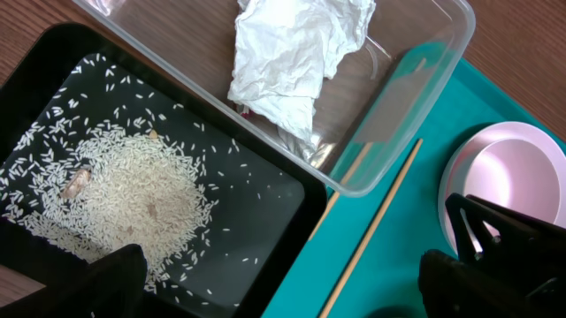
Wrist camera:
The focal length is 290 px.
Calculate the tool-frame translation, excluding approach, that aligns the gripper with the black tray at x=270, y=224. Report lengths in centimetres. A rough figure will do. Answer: 2 cm to the left and 11 cm down
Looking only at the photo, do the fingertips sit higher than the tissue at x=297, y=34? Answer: no
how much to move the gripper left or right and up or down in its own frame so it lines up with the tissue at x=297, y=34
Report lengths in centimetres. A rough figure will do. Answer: 1 cm to the right and 6 cm up
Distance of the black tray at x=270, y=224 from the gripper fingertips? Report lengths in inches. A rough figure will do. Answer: 8 in
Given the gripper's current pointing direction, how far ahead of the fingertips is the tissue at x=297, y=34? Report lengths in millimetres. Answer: 202 mm
